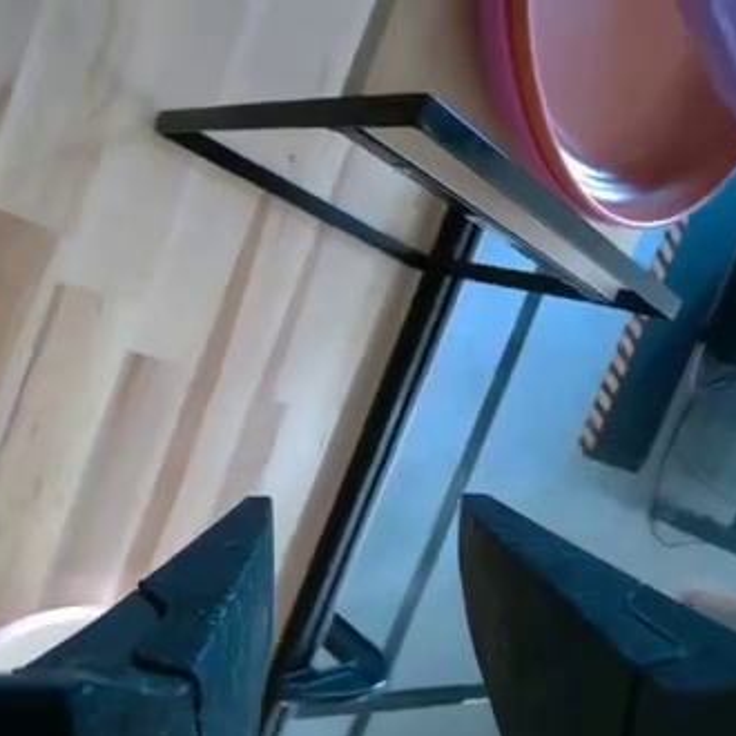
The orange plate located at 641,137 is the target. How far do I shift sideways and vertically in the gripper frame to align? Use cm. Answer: Move the gripper 13.5 cm right and 5.4 cm up.
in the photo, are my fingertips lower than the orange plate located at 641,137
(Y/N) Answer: Y.
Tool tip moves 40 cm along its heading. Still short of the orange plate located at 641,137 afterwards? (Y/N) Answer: N.
